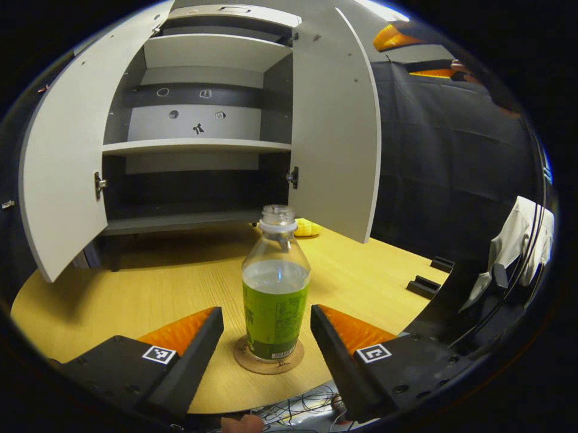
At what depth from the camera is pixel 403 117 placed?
3.038 feet

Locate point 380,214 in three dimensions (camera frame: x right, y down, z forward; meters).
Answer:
(0.647, -0.019, 1.244)

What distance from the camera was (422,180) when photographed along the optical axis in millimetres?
941

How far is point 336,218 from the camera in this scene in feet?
1.196

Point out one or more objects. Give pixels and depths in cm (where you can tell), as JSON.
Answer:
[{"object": "coaster", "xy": [268, 367]}, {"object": "bottle", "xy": [276, 294], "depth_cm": 15.1}, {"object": "cabinet", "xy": [200, 108], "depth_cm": 53.8}, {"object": "wooden table", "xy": [152, 288], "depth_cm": 30.0}]

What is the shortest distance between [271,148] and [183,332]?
442 millimetres

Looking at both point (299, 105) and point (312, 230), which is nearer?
point (299, 105)

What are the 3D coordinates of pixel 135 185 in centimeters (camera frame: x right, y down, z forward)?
(-49.0, -11.9, 47.1)

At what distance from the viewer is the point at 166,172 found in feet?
1.706

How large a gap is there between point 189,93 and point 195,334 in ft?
2.555

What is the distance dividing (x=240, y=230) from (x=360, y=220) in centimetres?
47.9

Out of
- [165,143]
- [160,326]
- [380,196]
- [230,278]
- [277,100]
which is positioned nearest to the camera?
[160,326]

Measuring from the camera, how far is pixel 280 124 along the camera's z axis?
1.783 ft

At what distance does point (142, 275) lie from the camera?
0.334 meters

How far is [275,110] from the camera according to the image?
556 mm

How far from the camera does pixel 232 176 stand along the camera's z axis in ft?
2.122

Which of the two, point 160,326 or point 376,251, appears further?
point 376,251

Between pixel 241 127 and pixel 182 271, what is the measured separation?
1.969 feet
